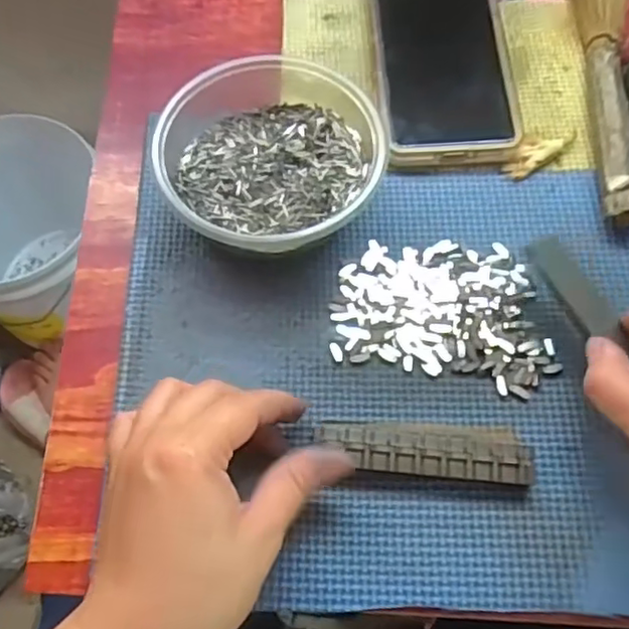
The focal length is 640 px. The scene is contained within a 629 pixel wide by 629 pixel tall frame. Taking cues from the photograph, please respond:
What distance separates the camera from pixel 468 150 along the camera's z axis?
37.9cm

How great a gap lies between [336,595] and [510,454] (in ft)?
0.331

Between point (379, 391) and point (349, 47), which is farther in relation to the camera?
point (349, 47)

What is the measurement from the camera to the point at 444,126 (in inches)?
15.24

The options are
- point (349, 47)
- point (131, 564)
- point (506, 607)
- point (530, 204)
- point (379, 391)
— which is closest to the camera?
point (131, 564)

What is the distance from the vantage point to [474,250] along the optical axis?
1.172 feet

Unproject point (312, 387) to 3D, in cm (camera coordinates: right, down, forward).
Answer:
(-0.1, 3.7, 31.7)

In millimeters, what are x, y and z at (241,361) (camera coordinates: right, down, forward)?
(-38, 24, 324)

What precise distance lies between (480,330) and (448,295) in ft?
0.080

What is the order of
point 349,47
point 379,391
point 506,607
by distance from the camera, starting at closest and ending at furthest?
point 506,607, point 379,391, point 349,47

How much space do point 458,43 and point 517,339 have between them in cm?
19.2

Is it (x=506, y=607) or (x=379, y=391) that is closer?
(x=506, y=607)

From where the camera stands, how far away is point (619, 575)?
0.941 feet

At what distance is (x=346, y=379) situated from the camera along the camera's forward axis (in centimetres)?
32.1

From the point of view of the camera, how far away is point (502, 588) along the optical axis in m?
0.281

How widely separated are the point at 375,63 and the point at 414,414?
0.716 ft

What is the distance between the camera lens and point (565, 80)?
1.371ft

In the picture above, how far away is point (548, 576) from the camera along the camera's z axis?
0.284 m

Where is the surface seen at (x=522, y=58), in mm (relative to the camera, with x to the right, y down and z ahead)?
(123, -152, 422)

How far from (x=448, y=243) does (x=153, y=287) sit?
0.159 meters

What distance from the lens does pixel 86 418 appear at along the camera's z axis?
314 mm

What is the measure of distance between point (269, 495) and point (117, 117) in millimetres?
268
